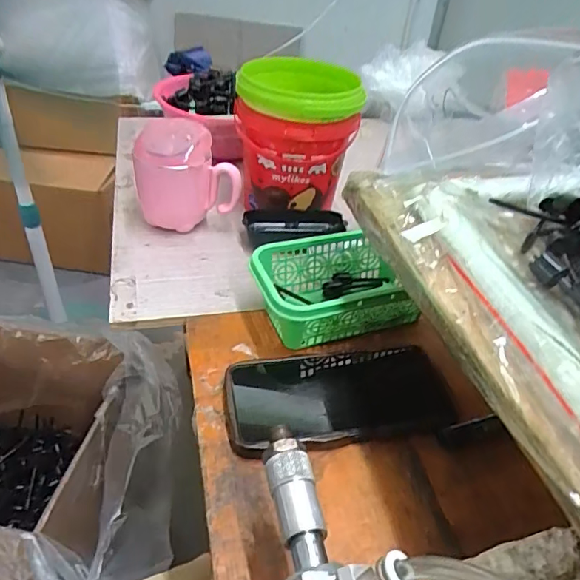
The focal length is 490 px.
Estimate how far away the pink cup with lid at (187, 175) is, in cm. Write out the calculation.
Edge pixels: (185, 118), (185, 232)
Real span: about 12.4 cm
Apparent span = 232 - 118 = 114 px
Distance from the camera = focal length * real span / apparent span = 490 * 12.4 / 114 = 53.3 cm
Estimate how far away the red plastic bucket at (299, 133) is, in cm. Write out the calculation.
Edge pixels: (299, 57), (299, 210)
Real span: about 17.4 cm
Apparent span = 210 - 57 = 153 px
Distance from the camera = focal length * real span / apparent span = 490 * 17.4 / 153 = 55.7 cm
